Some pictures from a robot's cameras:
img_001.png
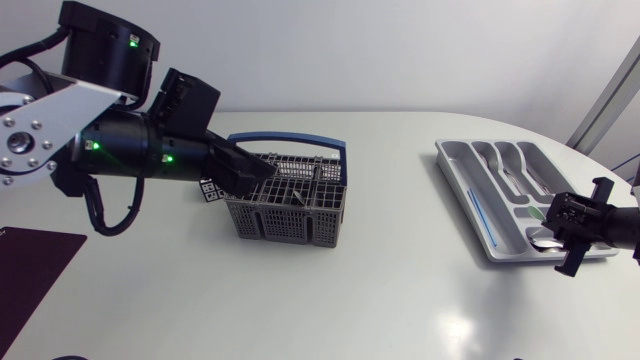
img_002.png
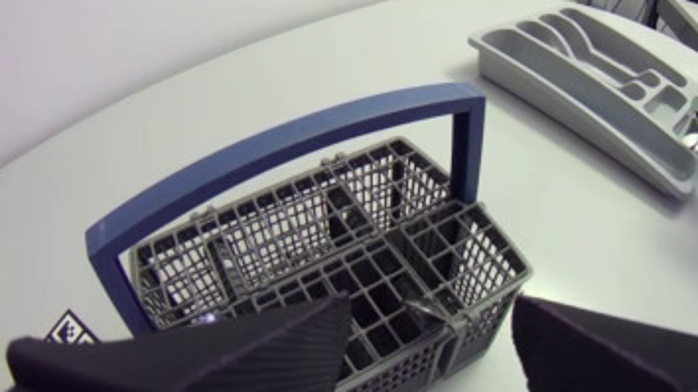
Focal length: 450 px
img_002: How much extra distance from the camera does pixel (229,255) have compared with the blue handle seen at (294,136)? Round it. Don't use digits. Nine centimetres.
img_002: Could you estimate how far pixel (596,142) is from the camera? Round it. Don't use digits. Forty-nine centimetres.
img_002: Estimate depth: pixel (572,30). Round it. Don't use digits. Sixty-three centimetres.
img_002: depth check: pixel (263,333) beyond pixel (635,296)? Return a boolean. False
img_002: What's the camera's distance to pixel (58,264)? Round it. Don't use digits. Forty-one centimetres.
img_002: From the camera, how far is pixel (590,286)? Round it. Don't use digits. Thirty-seven centimetres.
